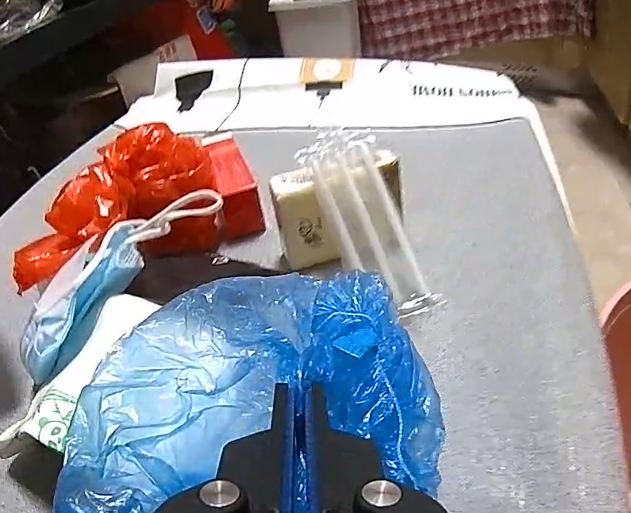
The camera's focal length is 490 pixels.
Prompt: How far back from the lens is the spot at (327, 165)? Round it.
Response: 11 in

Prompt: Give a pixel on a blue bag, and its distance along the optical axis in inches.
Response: (249, 372), 5 in

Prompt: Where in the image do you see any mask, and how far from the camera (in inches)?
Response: (75, 301), 8 in

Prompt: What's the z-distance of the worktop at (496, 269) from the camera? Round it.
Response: 10 in

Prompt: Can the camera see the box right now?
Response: Yes

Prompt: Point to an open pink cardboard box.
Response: No open pink cardboard box visible

